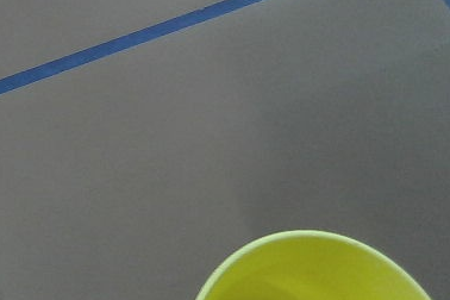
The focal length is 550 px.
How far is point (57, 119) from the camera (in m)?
0.35
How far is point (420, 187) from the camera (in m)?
0.33
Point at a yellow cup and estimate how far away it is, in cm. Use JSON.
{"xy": [297, 289], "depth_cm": 22.7}
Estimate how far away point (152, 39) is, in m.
0.37
